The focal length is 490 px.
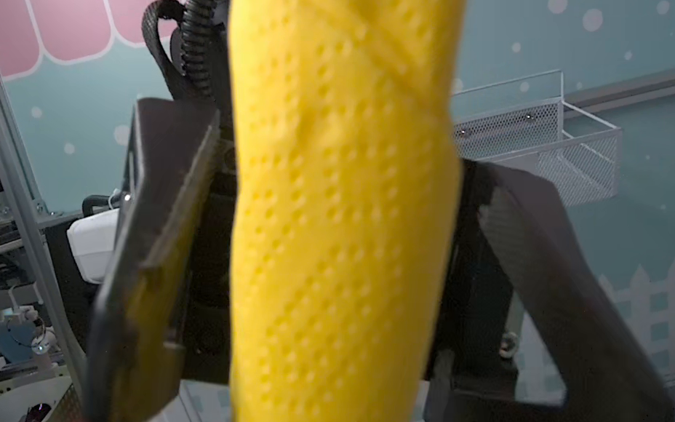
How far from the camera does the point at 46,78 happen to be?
675mm

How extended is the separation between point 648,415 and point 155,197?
2.94 inches

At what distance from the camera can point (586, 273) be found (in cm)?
8.7

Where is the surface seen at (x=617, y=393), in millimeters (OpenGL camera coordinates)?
(38, -24, -69)

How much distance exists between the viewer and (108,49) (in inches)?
26.60

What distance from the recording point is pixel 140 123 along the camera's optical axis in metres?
0.100

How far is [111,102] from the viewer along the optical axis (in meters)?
0.690

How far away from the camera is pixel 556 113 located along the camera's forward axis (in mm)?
722

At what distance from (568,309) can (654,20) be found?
0.813 metres

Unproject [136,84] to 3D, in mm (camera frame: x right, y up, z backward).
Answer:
(-293, 170, -689)

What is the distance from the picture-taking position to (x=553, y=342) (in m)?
0.085

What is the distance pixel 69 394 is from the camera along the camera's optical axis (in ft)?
2.538

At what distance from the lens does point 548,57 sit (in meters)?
0.731

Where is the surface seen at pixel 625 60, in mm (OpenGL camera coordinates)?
(410, 201, -742)

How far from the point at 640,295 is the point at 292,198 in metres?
0.927

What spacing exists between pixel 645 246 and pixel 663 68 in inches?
9.94
